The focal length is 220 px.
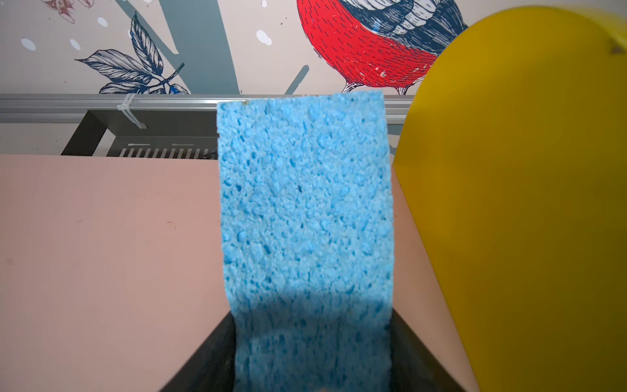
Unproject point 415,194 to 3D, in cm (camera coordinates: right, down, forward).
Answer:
(8.8, 0.2, 18.8)

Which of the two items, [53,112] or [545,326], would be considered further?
[53,112]

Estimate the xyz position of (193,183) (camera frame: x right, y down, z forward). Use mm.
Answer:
(-116, -8, 215)

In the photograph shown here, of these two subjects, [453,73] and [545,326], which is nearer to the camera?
[545,326]

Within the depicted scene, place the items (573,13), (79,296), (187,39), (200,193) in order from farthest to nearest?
(187,39), (200,193), (79,296), (573,13)

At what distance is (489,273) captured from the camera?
10.7 cm

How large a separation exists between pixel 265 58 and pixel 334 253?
1.176 ft

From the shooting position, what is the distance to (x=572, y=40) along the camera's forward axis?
7.3 centimetres

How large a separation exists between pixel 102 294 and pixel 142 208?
0.239 feet

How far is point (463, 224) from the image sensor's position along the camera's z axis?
5.00 inches

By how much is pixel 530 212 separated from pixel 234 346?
125 mm

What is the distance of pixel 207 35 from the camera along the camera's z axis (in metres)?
0.33

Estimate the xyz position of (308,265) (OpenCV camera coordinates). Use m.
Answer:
(-0.002, 0.026, 0.083)

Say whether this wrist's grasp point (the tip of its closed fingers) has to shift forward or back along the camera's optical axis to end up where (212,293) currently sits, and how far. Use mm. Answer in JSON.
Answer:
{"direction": "forward", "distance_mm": 46}

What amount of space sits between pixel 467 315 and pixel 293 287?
103 millimetres

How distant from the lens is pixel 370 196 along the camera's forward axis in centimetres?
8.3

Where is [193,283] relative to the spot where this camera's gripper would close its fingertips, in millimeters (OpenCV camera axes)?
(-77, 5, 50)

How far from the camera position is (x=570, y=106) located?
0.07 metres

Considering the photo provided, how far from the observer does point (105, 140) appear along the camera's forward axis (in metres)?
0.37

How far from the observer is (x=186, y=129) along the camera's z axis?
36.8 cm

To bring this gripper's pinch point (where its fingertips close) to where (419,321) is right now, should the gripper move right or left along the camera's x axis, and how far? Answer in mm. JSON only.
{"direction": "right", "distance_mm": 64}

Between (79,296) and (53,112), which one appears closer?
(79,296)

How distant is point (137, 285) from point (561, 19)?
0.784 feet

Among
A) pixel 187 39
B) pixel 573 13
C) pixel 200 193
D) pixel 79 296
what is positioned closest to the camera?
pixel 573 13

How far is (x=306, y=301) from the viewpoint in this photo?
0.08 meters

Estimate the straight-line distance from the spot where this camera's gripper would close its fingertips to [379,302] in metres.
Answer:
0.03
